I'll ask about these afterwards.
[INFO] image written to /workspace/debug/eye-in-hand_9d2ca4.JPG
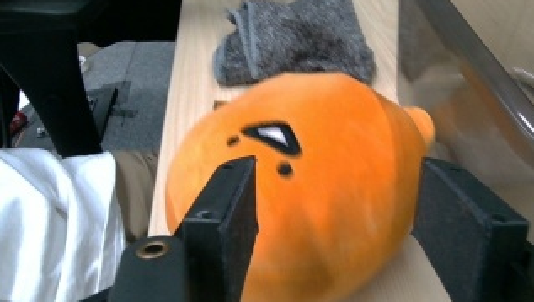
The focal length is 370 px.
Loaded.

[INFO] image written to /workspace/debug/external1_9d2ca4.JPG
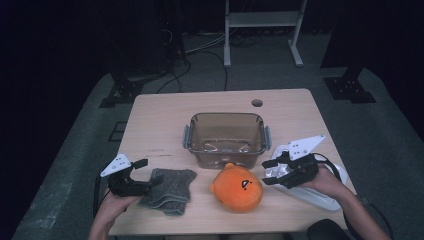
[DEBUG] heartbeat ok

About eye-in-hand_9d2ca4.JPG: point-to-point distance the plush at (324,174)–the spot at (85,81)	1.71 metres
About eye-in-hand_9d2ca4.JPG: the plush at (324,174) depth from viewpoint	0.15 metres
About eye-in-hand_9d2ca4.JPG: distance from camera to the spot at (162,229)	0.26 metres
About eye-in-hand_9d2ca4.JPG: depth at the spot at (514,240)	0.06 metres
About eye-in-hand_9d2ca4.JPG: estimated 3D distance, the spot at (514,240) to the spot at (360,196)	0.08 metres
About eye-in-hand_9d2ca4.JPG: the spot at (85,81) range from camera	1.64 metres
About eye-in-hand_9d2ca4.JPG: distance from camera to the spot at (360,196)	0.15 metres
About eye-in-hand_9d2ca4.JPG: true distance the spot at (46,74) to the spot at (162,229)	0.35 metres
